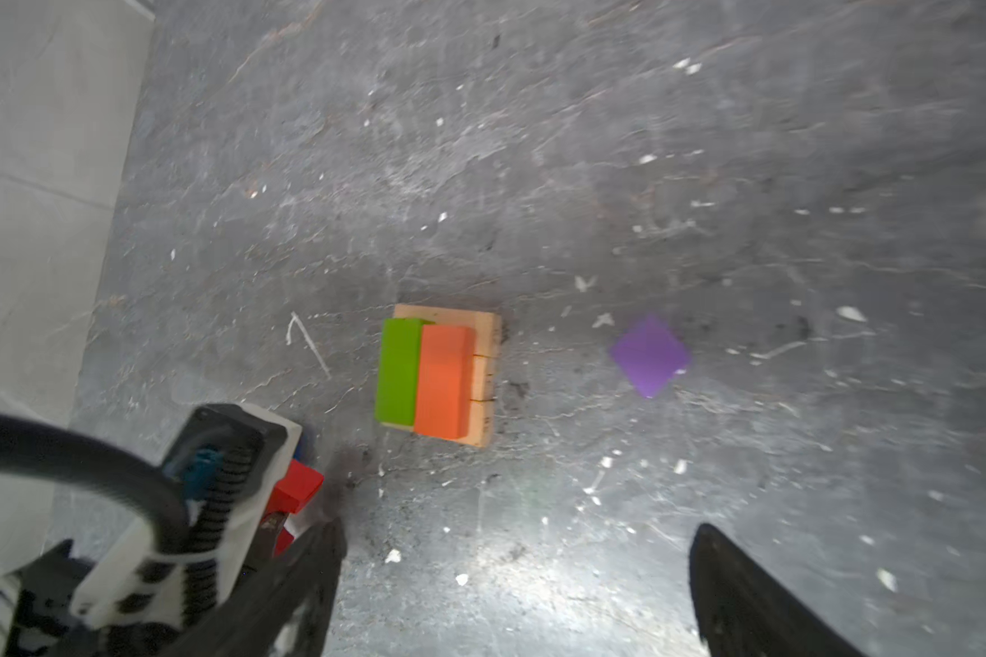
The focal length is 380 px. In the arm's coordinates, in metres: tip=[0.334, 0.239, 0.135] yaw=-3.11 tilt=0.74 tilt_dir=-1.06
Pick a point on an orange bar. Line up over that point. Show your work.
Orange bar: at (443, 404)
Going straight down, the gripper lands at: (599, 461)
Gap right in the image ≈ -0.081 m
Gap up in the image ≈ 0.029 m
Image right, in the arm's axes = (cos(yaw), sin(yaw)) = (cos(-3.11), sin(-3.11)) = (-1.000, -0.032)
Image up, in the arm's axes = (-sin(yaw), cos(yaw)) = (0.032, -1.000)
Move = gap right × image right + gap up × image up = -0.081 × (-1.000, -0.032) + 0.029 × (0.032, -1.000) = (0.082, -0.026) m
New position = tip + move = (0.334, 0.239) + (0.082, -0.026) = (0.416, 0.213) m
Distance to move = √(0.082² + (-0.026)²) = 0.086 m
Already lined up (within 0.02 m)? 0.086 ≥ 0.02, so no
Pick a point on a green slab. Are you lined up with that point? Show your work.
Green slab: at (401, 332)
Going straight down, the gripper lands at: (599, 461)
Gap right in the image ≈ -0.112 m
Gap up in the image ≈ 0.070 m
Image right, in the arm's axes = (cos(yaw), sin(yaw)) = (cos(-3.11), sin(-3.11)) = (-1.000, -0.032)
Image up, in the arm's axes = (-sin(yaw), cos(yaw)) = (0.032, -1.000)
Move = gap right × image right + gap up × image up = -0.112 × (-1.000, -0.032) + 0.070 × (0.032, -1.000) = (0.114, -0.066) m
New position = tip + move = (0.334, 0.239) + (0.114, -0.066) = (0.448, 0.173) m
Distance to move = √(0.114² + (-0.066)²) = 0.132 m
Lined up (within 0.02 m)? 0.132 ≥ 0.02, so no
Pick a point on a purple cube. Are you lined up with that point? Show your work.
Purple cube: at (648, 353)
Going straight down, the gripper lands at: (599, 461)
Gap right in the image ≈ 0.030 m
Gap up in the image ≈ 0.052 m
Image right, in the arm's axes = (cos(yaw), sin(yaw)) = (cos(-3.11), sin(-3.11)) = (-1.000, -0.032)
Image up, in the arm's axes = (-sin(yaw), cos(yaw)) = (0.032, -1.000)
Move = gap right × image right + gap up × image up = 0.030 × (-1.000, -0.032) + 0.052 × (0.032, -1.000) = (-0.028, -0.053) m
New position = tip + move = (0.334, 0.239) + (-0.028, -0.053) = (0.306, 0.186) m
Distance to move = √((-0.028)² + (-0.053)²) = 0.060 m
Lined up (within 0.02 m)? 0.060 ≥ 0.02, so no
